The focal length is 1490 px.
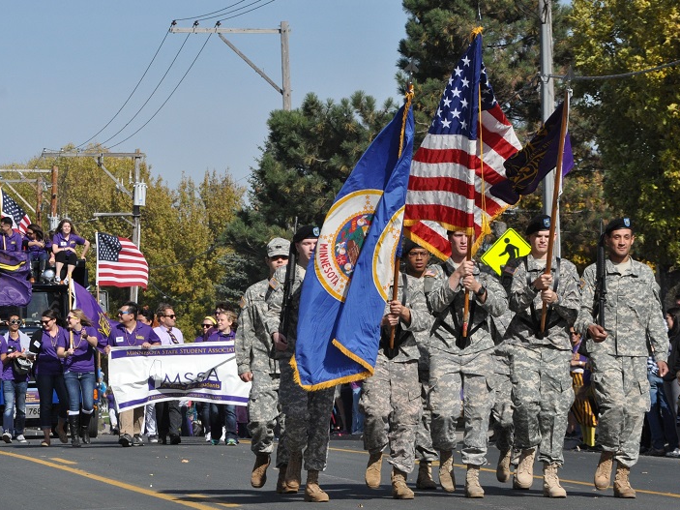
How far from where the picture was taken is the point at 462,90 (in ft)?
38.6

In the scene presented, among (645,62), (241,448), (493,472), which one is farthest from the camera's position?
(645,62)

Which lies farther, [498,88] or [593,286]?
[498,88]

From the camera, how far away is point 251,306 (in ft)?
38.0

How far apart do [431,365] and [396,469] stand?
3.24 feet

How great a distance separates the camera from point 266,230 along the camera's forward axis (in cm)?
4291

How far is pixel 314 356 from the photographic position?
10672mm

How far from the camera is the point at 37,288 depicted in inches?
939

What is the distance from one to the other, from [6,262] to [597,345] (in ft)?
44.9

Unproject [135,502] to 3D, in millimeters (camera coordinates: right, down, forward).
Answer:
(-1556, 1888, 11328)

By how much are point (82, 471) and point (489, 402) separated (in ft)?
16.6

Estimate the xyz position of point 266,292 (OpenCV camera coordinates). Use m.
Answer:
(-0.57, 0.29, 11.54)

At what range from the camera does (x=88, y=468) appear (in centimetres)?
1507

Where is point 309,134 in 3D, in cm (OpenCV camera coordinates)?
(-86, -335, 4122)

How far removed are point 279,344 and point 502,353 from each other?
197 centimetres

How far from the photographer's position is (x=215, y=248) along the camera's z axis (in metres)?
73.9

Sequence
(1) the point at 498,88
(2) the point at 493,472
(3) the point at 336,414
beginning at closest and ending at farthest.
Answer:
(2) the point at 493,472
(3) the point at 336,414
(1) the point at 498,88

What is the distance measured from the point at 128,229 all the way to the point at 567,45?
43.6m

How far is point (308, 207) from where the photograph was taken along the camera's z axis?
42.2m

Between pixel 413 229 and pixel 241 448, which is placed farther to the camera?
pixel 241 448

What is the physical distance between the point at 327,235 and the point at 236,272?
49.9 m

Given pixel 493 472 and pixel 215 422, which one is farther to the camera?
pixel 215 422

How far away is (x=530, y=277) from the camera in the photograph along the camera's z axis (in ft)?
37.8
